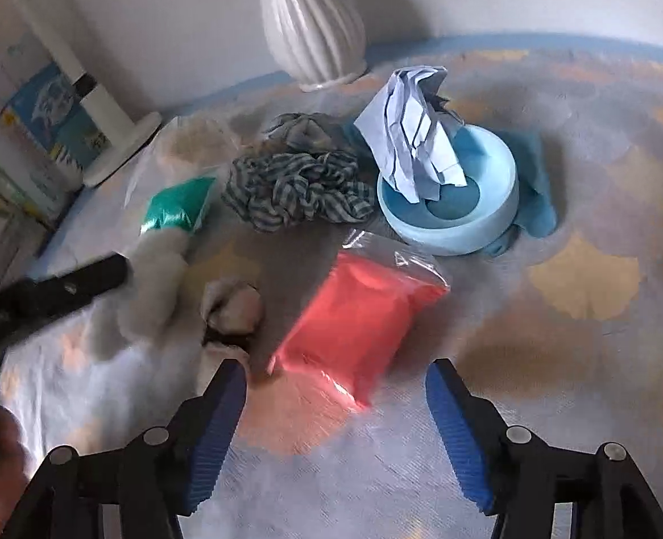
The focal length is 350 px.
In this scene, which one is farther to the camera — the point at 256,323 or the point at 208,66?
the point at 208,66

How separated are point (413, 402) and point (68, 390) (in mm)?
237

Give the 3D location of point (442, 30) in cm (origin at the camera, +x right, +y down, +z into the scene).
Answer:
(12.5, -27.2, 31.8)

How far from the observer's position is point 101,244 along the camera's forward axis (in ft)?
0.948

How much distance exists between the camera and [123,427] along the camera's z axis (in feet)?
0.525

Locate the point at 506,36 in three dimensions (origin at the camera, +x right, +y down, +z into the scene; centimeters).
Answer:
(19.0, -25.5, 28.6)

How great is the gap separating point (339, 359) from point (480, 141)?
122 mm

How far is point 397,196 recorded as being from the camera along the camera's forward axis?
6.44 inches

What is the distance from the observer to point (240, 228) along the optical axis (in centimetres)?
21.7

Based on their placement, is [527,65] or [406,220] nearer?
[406,220]

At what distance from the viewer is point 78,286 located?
131 mm

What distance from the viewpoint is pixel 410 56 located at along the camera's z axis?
30.2 cm

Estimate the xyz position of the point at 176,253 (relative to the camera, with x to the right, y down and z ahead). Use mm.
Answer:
(-92, -10, 196)

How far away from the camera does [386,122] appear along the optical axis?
152 mm

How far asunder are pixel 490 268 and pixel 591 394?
0.232 ft

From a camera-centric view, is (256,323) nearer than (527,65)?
Yes

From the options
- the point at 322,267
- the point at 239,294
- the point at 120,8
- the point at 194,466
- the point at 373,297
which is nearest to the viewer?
the point at 194,466

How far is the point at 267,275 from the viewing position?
0.187 meters

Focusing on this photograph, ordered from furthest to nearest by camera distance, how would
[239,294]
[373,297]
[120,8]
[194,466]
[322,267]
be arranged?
[120,8], [322,267], [239,294], [373,297], [194,466]

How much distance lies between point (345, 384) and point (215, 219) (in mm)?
165

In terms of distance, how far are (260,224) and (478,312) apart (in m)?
0.108

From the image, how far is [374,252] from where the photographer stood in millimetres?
140

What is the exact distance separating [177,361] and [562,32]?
48.3cm
